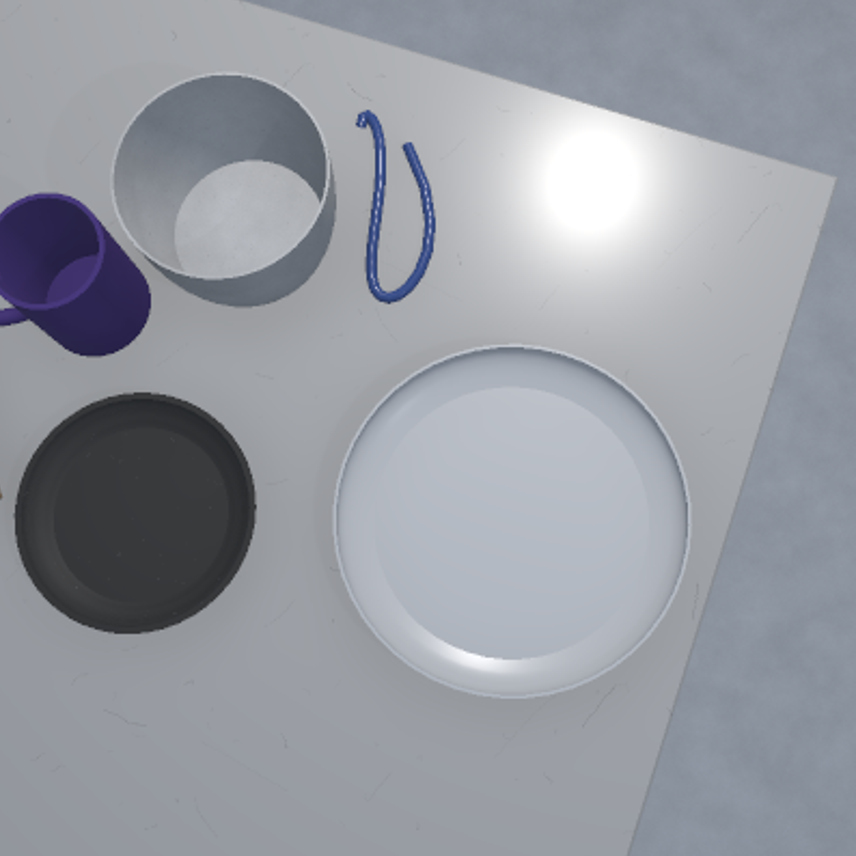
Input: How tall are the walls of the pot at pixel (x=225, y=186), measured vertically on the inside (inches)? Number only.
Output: 3.2
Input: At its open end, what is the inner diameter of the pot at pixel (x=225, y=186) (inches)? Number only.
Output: 4.6
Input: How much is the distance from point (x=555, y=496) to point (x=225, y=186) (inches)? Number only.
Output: 11.0
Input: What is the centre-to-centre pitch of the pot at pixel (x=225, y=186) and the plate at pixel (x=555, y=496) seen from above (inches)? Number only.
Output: 9.4
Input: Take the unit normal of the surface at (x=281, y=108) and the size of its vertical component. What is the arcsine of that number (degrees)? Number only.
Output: 3
